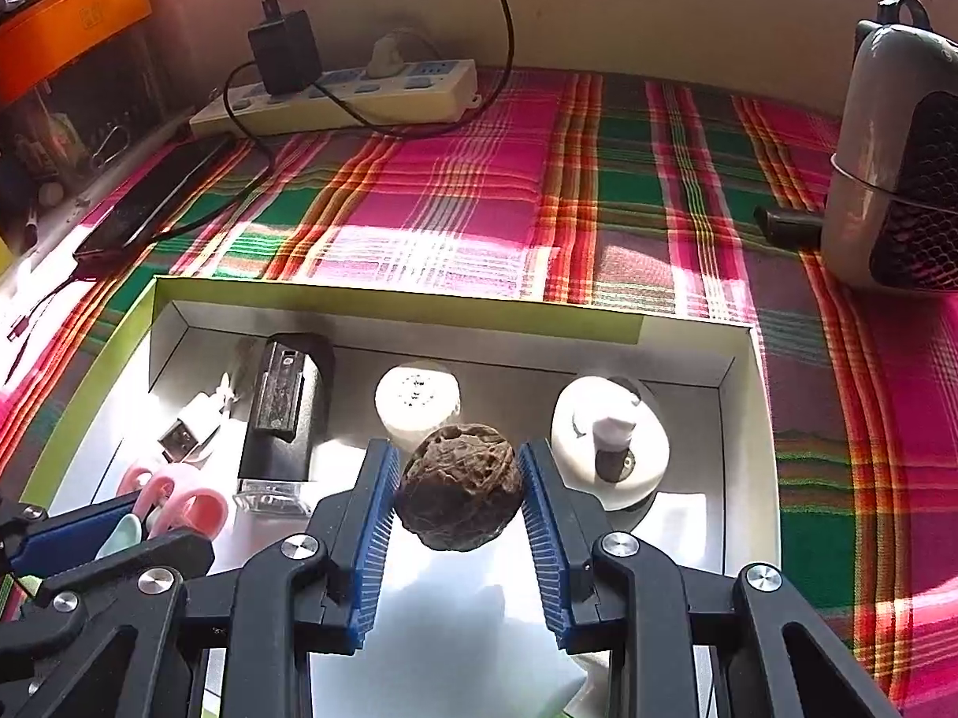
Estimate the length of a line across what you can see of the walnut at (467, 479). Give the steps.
Actual span ~ 3.1 cm
Edges: (419, 537), (503, 437)
Span in pixels = sqrt((503 - 419)**2 + (537 - 437)**2) = 131 px
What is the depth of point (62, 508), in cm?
13.9
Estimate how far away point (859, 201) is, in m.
0.149
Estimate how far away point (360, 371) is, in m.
0.183
